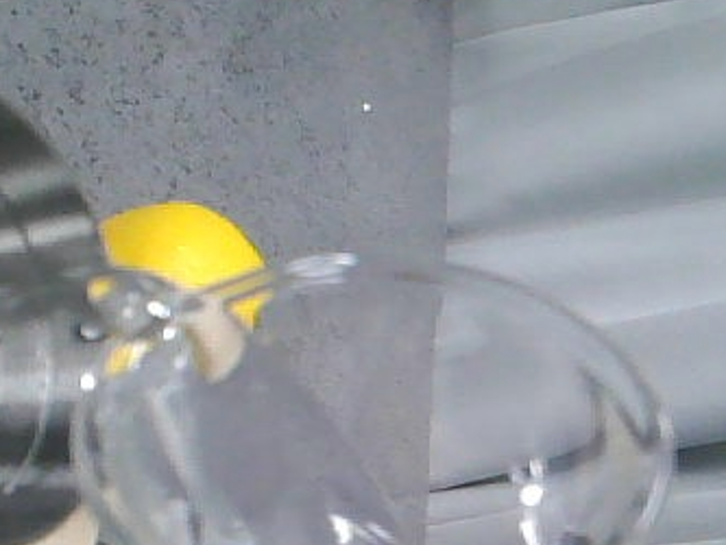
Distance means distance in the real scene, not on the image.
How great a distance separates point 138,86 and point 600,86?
0.424 meters

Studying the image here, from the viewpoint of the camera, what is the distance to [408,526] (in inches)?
5.93

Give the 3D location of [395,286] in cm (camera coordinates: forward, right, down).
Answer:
(19.9, 0.6, 0.3)

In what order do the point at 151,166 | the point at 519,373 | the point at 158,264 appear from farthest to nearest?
the point at 151,166 > the point at 158,264 > the point at 519,373

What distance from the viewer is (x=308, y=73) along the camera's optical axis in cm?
59.0

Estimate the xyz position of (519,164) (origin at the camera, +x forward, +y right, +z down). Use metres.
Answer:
(0.768, 0.112, -0.077)

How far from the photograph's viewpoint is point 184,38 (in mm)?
471

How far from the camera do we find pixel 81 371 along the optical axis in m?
0.128

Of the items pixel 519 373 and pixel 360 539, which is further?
pixel 519 373

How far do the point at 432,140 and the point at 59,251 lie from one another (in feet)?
2.154

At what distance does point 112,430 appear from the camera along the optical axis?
0.095m

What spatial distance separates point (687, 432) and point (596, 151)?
0.219 metres

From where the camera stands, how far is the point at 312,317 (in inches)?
6.00

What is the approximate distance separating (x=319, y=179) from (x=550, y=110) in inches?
10.36

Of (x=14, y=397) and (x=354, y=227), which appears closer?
(x=14, y=397)

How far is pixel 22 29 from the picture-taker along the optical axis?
1.218 ft

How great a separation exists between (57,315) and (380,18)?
61.5 centimetres

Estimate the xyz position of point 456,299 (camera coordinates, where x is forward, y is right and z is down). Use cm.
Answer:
(22.2, 2.0, 0.6)

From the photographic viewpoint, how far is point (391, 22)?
2.401 ft

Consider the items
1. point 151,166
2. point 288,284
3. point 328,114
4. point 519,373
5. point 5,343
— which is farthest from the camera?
point 328,114

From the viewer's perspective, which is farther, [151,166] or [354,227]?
[354,227]

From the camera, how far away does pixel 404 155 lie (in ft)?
2.319
